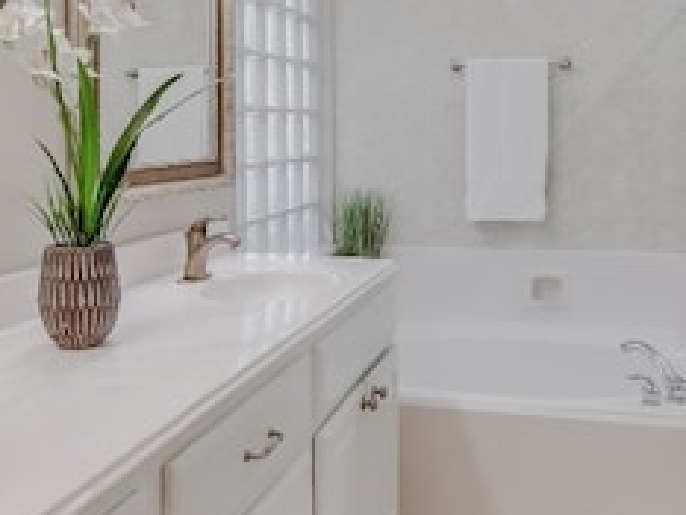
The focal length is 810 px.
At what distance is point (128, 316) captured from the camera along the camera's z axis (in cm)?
149

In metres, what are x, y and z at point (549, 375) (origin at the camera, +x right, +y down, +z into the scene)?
(0.74, 0.40, 3.00)

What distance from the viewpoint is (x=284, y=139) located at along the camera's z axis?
2.87 m

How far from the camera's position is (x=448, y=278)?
322cm

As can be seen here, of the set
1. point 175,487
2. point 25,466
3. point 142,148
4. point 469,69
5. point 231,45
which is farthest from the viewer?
point 469,69

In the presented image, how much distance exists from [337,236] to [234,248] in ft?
4.00

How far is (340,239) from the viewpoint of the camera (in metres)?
3.22

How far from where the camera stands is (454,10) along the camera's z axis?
307cm

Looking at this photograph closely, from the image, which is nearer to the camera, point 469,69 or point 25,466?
point 25,466

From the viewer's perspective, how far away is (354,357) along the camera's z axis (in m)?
1.74

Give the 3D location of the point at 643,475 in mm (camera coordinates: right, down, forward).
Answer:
(788, 551, 2228)

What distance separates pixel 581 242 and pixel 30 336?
224 centimetres

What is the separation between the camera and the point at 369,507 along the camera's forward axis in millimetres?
1931

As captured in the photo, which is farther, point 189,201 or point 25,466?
point 189,201

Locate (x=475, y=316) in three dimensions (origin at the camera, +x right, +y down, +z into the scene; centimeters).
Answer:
(52, 21, 321)

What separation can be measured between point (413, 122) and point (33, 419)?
2.43m

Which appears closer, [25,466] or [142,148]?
[25,466]

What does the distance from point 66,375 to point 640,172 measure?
2.40 m

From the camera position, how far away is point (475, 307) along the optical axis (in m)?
3.21

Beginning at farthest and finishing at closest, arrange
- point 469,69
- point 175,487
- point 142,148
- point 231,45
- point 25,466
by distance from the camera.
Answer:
point 469,69 → point 231,45 → point 142,148 → point 175,487 → point 25,466

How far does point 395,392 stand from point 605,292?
4.11 ft

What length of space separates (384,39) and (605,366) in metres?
1.48

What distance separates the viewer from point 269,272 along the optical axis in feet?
6.13
